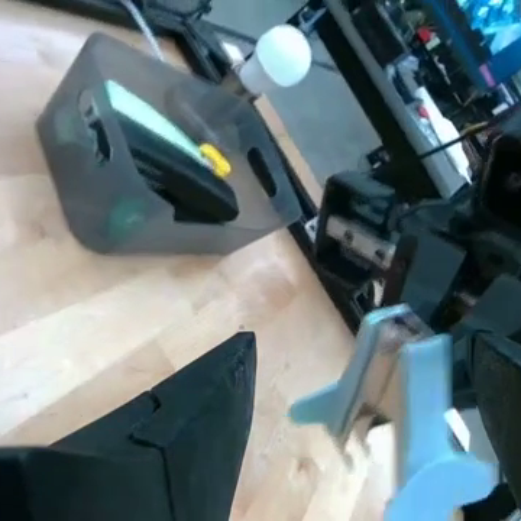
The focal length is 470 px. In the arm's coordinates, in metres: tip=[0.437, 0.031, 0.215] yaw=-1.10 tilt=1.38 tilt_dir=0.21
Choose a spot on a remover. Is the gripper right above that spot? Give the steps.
Remover: at (408, 391)
Spot straight below the gripper: left of the picture
Error right in the picture ≈ 0.014 m
Error up in the picture ≈ -0.005 m
Picture right, in the arm's axes = (cos(yaw), sin(yaw)) = (cos(-1.10), sin(-1.10)) = (0.454, -0.891)
Picture up, in the arm's axes = (-sin(yaw), cos(yaw)) = (0.891, 0.454)
Move = error right × picture right + error up × picture up = 0.014 × (0.454, -0.891) + (-0.005) × (0.891, 0.454) = (0.002, -0.015) m
Target = tip + move = (0.437, 0.031) + (0.002, -0.015) = (0.439, 0.016) m
Distance to move = √(0.002² + (-0.015)²) = 0.015 m
Lined up (within 0.02 m)? 0.015 < 0.02, so yes
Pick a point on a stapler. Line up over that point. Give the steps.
Stapler: at (162, 145)
Spot straight below the gripper: left of the picture
Error right in the picture ≈ -0.024 m (measured in the arm's xy plane; from this camera angle, the point appears right of the landing spot)
Error up in the picture ≈ 0.264 m
Picture right, in the arm's axes = (cos(yaw), sin(yaw)) = (cos(-1.10), sin(-1.10)) = (0.454, -0.891)
Picture up, in the arm's axes = (-sin(yaw), cos(yaw)) = (0.891, 0.454)
Move = error right × picture right + error up × picture up = -0.024 × (0.454, -0.891) + 0.264 × (0.891, 0.454) = (0.224, 0.141) m
Target = tip + move = (0.437, 0.031) + (0.224, 0.141) = (0.661, 0.172) m
Distance to move = √(0.224² + 0.141²) = 0.265 m
Lined up to begin with (within 0.02 m)? 0.265 ≥ 0.02, so no
